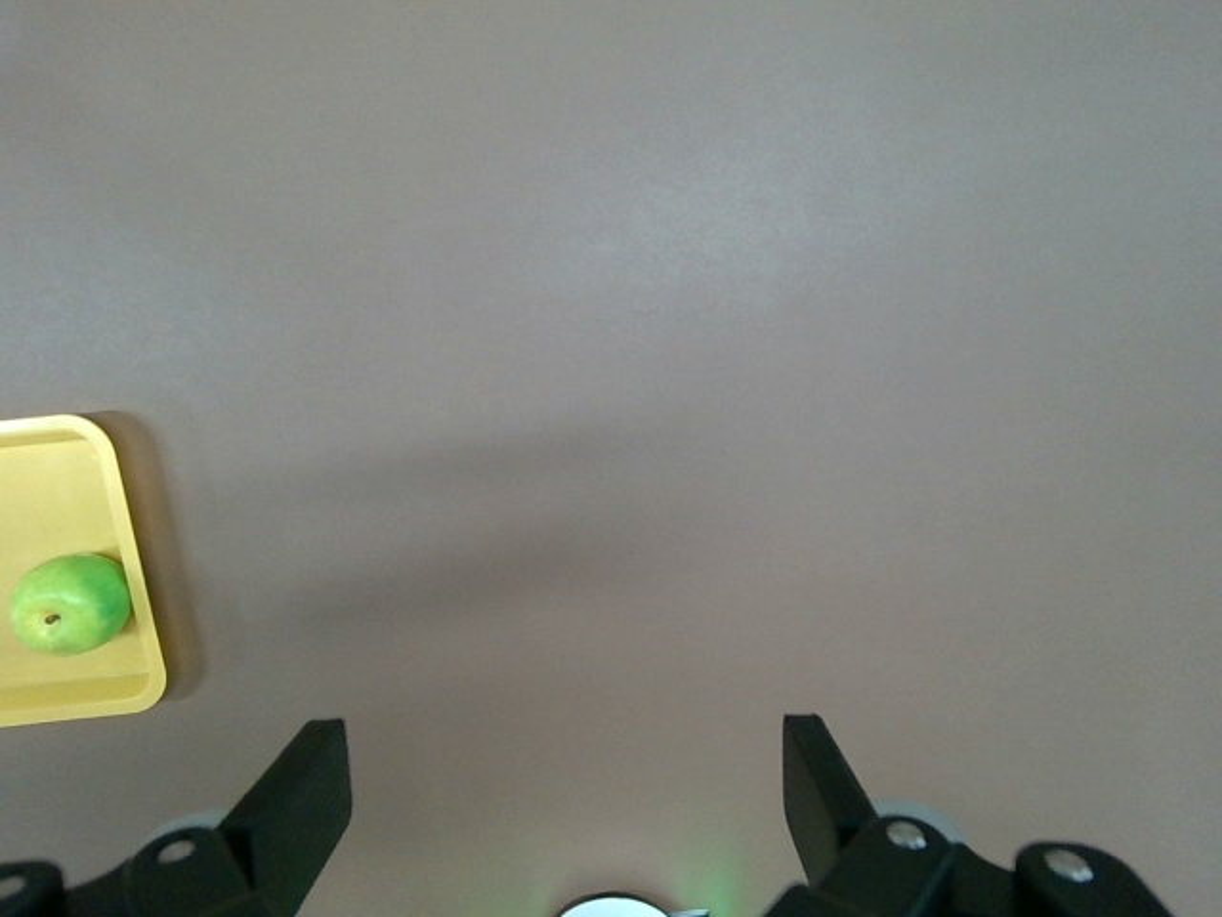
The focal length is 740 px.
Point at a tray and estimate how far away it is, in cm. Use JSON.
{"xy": [77, 684], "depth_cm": 65.8}
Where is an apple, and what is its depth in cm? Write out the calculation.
Location: (71, 602)
Edges: (56, 558), (84, 653)
Apparent span = √((84 - 56)² + (653 - 558)²) = 99 px
True span ≈ 8.1 cm
Distance from the camera = focal length × true span / apparent span = 740 × 8.1 / 99 = 60.5 cm
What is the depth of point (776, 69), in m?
0.565
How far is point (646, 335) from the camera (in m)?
0.605
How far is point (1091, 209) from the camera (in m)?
0.584
